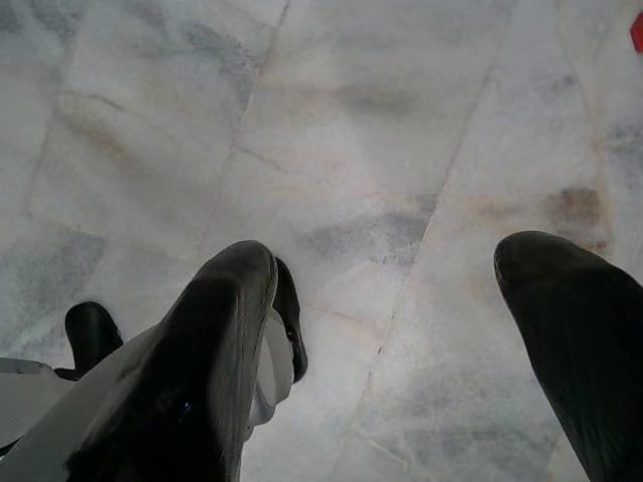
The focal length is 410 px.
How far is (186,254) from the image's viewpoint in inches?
24.15

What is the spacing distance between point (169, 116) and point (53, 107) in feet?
0.56

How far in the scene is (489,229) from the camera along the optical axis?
618 mm

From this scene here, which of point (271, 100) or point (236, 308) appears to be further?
point (271, 100)

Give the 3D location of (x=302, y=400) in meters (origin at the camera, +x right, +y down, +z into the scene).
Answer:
(-0.035, 0.255, 0.621)

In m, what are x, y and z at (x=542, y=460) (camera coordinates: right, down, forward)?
(0.337, 0.353, 0.631)

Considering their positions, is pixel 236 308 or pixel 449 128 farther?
pixel 449 128

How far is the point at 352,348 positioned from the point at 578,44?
0.57 m

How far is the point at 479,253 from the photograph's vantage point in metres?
0.62

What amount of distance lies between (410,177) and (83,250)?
0.51 meters

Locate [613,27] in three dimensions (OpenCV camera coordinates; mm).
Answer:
(424, -305, 603)

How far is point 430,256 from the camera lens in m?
0.62

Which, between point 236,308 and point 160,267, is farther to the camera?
point 160,267

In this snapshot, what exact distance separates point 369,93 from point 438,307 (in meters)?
0.34

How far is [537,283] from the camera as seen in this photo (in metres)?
0.08

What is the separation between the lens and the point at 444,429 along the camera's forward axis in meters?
0.62

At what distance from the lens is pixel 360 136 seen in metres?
0.60

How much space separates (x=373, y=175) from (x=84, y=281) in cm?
46.9

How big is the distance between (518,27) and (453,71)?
0.12 m

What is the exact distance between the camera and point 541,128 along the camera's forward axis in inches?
24.07

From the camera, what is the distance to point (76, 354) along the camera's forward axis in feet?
1.94
